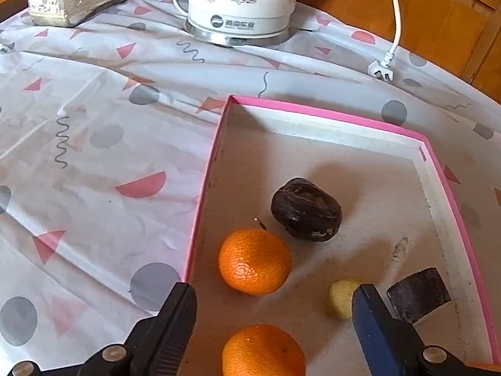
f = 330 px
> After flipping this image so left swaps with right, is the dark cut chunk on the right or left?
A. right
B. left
B.
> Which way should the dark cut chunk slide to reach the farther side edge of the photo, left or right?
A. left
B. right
A.
